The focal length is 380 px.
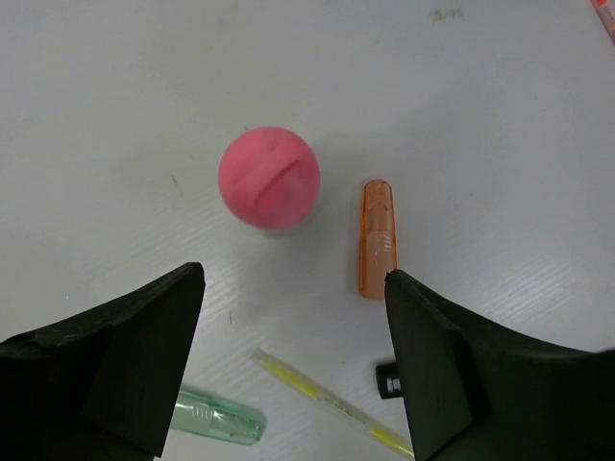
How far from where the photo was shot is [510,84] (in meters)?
0.285

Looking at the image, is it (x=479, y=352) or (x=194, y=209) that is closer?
(x=479, y=352)

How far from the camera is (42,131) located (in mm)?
265

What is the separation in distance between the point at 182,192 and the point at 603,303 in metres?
0.327

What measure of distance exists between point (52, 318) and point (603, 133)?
1.413 feet

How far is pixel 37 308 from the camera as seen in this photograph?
0.860 ft

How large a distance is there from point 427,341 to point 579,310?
0.848ft

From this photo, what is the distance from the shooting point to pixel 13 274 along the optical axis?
0.262 meters

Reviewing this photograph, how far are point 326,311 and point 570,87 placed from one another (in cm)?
25.3

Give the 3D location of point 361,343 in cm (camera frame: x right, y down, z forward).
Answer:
(3.9, 8.0, 27.4)

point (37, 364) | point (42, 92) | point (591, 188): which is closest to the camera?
point (37, 364)

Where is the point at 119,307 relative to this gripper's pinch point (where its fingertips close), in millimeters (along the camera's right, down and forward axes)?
(-43, 3, -51)

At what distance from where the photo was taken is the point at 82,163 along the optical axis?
0.873 ft

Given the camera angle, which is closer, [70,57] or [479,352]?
[479,352]

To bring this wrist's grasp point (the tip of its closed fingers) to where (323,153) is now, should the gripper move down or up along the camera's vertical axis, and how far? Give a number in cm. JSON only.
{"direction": "up", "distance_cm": 7.6}

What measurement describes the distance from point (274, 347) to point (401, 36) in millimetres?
248

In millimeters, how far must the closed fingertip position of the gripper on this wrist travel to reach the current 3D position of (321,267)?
126

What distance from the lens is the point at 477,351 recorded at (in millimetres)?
71

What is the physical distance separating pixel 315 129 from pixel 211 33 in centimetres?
10.3

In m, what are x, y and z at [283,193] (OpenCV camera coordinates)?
(-0.009, -0.016, 0.148)

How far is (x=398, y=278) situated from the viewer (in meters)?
0.132

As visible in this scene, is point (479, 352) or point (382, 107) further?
point (382, 107)

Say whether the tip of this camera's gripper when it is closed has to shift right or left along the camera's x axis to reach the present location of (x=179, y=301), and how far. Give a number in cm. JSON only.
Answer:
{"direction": "left", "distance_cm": 3.7}

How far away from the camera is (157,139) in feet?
0.884

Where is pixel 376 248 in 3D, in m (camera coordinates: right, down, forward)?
(0.048, 0.010, 0.266)

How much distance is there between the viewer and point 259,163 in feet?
0.465

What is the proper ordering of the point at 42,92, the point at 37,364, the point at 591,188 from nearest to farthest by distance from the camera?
the point at 37,364 → the point at 42,92 → the point at 591,188
